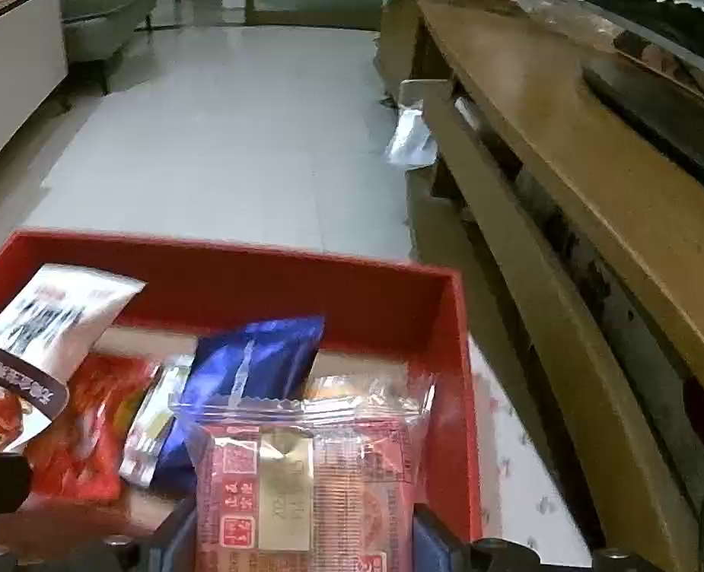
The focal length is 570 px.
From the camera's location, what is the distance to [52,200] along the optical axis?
102.2 cm

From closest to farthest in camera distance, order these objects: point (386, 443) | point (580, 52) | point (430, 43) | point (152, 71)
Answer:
point (386, 443), point (580, 52), point (430, 43), point (152, 71)

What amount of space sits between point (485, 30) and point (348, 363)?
62.9cm

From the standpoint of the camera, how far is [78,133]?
1294 millimetres

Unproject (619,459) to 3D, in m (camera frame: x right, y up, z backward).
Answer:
(0.156, -0.093, -0.290)

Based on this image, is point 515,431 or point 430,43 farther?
point 430,43

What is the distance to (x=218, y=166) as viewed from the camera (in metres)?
1.176

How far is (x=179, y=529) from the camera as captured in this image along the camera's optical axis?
10.5 centimetres

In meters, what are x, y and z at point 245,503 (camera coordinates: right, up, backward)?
(-0.024, -0.050, -0.122)

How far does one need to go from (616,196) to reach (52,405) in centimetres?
34.8

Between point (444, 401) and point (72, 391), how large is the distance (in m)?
0.201

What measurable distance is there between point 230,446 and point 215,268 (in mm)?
222

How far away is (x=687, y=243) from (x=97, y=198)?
102.5cm

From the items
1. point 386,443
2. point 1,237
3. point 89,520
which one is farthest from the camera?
point 1,237

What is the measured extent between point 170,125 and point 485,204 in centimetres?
104.5

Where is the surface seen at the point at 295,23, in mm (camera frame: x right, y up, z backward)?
(-230, 1221, -2408)

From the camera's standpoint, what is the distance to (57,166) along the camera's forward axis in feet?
3.759

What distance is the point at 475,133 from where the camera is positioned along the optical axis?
2.015ft

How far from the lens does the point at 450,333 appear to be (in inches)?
12.18

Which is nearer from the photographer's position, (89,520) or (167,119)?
(89,520)

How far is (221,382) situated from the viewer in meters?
0.280

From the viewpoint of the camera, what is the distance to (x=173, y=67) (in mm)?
1773

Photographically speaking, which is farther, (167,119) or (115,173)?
(167,119)
